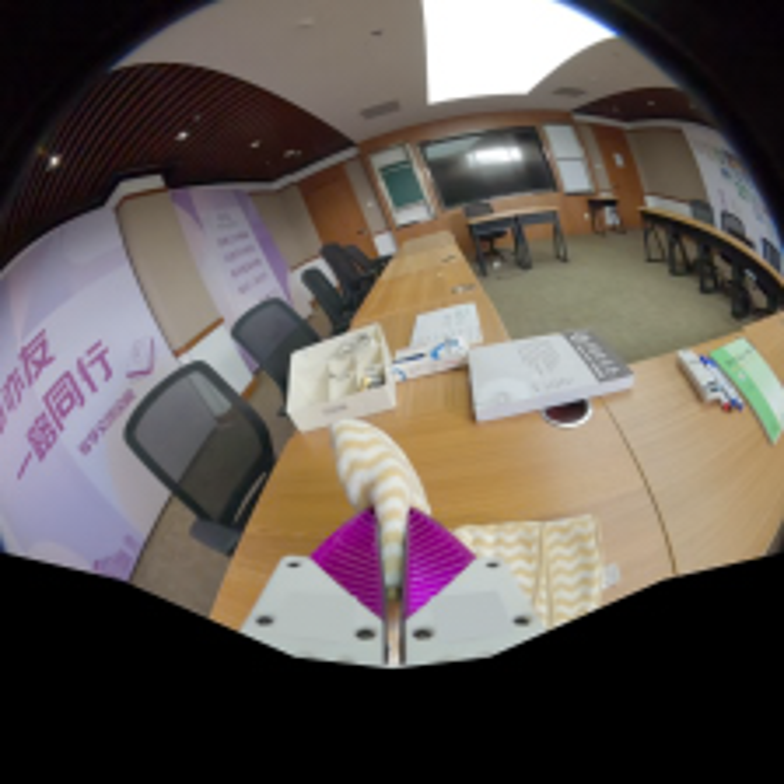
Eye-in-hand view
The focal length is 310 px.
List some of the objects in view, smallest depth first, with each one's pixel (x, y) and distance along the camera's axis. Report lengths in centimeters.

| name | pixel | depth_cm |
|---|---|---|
| white box | [509, 379] | 49.6 |
| white box | [309, 407] | 59.4 |
| toothpaste box | [421, 362] | 64.3 |
| black mesh chair | [194, 432] | 86.0 |
| black mesh chair | [271, 330] | 140.4 |
| black mesh chair | [337, 309] | 198.9 |
| black mesh chair | [355, 285] | 250.0 |
| black mesh chair | [355, 253] | 307.2 |
| whiteboard | [575, 176] | 381.0 |
| black television screen | [495, 162] | 401.8 |
| wooden door | [330, 201] | 485.8 |

